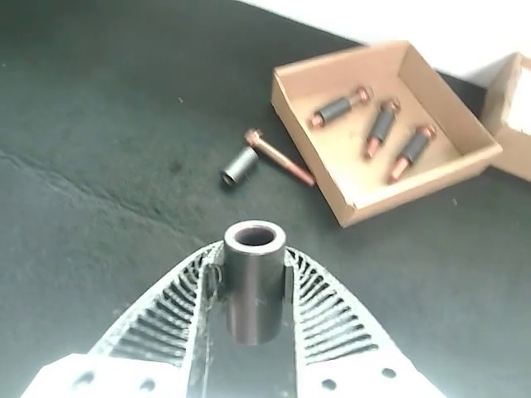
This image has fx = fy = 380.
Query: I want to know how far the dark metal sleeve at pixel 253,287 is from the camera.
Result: 11.9 cm
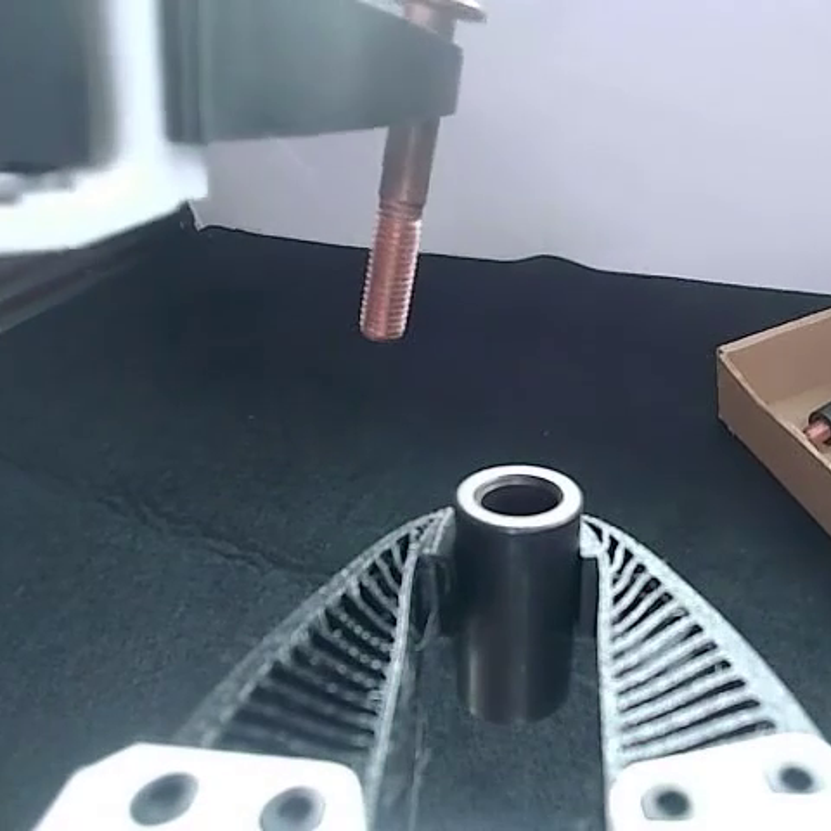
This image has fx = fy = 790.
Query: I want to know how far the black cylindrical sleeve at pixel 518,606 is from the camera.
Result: 12.0 cm
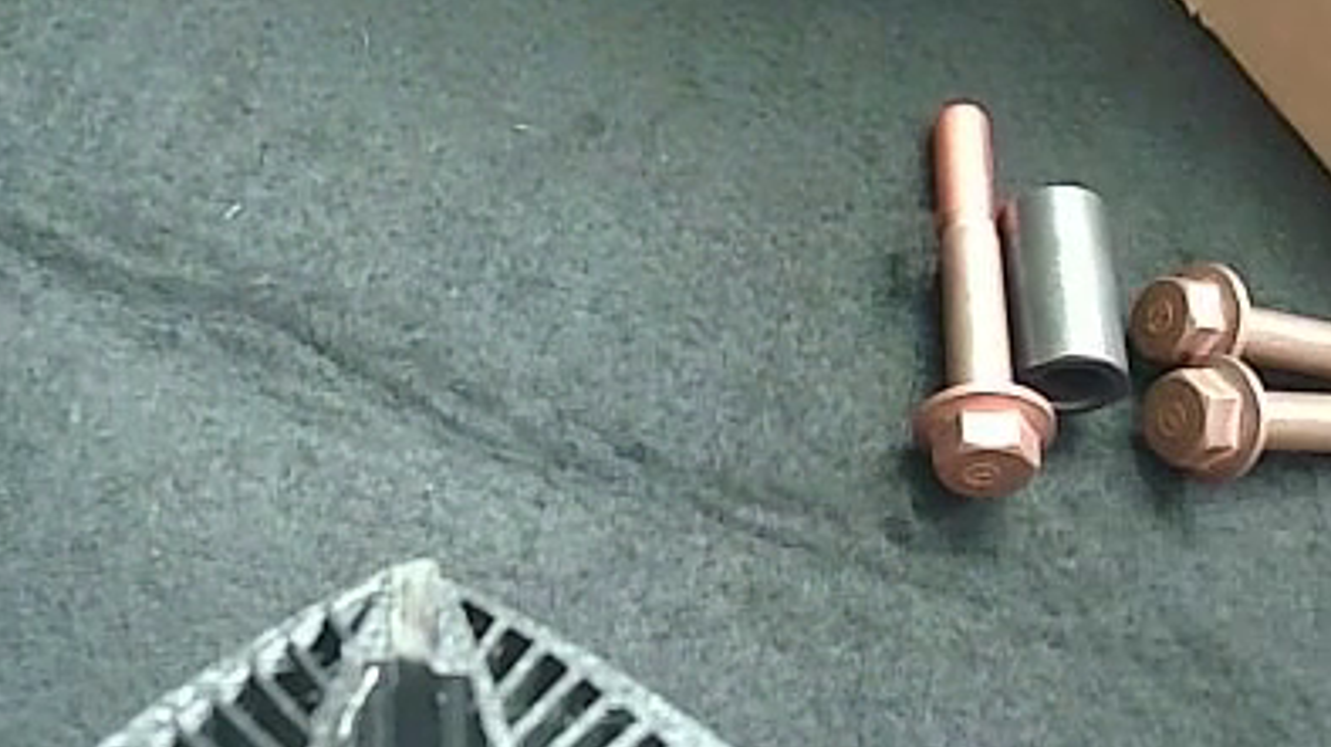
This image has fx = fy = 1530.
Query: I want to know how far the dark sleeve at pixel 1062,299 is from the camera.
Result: 23.6 cm
